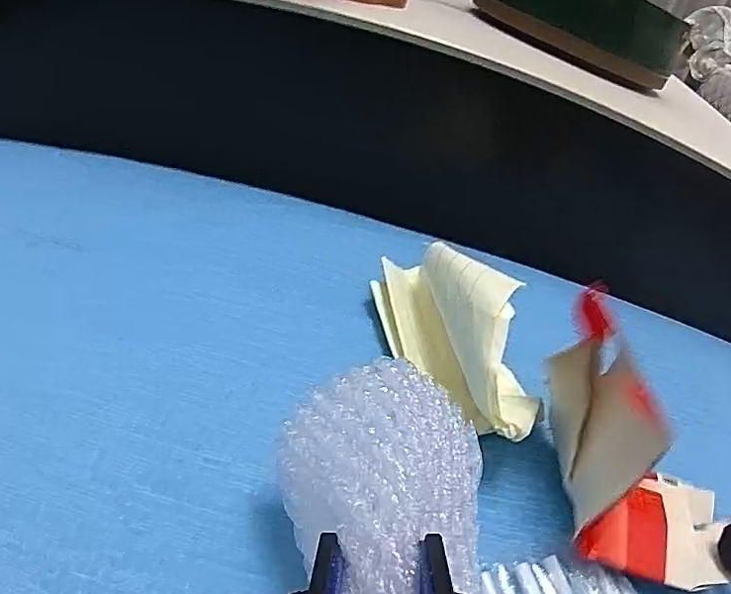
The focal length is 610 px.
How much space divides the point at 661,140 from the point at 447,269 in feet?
0.46

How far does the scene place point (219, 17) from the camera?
258 millimetres

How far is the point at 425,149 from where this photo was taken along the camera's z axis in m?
0.29

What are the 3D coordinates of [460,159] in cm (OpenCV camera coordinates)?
(4.5, -6.7, 28.9)

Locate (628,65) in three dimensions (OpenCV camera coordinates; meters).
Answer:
(0.155, -0.146, 0.327)

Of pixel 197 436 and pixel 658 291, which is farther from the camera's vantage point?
pixel 658 291

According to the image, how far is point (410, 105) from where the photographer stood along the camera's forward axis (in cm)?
27.6

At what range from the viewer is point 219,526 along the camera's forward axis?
0.16 meters

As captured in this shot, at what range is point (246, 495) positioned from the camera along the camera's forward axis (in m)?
0.17

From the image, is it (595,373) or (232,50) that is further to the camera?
(232,50)

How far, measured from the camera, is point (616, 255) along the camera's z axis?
308 millimetres

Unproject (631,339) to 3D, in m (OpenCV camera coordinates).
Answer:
(0.137, 0.018, 0.294)

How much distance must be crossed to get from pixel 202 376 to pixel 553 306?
17.7cm

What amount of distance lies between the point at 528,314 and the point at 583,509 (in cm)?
12.1

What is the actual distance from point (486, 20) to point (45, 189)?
0.906 ft

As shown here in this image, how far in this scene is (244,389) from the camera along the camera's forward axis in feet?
0.66

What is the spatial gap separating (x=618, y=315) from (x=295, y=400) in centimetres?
19.3

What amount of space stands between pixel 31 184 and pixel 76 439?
0.16m

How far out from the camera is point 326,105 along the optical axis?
0.28 meters

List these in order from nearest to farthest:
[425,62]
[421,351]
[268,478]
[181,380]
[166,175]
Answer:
[268,478], [181,380], [421,351], [425,62], [166,175]

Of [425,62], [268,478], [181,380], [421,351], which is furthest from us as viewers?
[425,62]

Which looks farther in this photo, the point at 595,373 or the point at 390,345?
the point at 390,345

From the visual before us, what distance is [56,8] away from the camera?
255 millimetres
